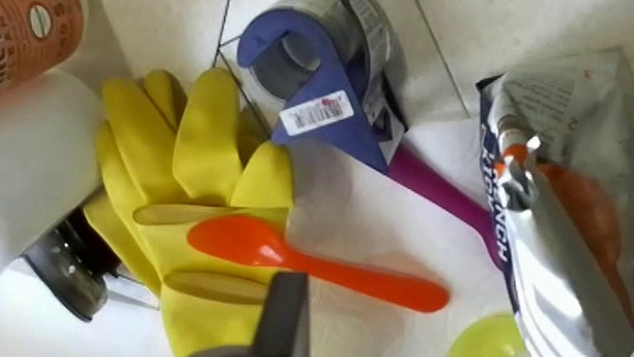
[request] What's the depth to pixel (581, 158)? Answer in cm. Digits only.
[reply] 29.6
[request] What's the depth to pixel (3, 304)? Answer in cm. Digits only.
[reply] 53.2
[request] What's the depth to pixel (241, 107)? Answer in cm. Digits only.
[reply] 41.6
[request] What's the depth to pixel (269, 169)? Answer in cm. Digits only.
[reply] 37.7
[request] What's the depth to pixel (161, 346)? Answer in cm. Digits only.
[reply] 51.4
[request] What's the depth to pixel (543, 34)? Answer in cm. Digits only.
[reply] 36.9
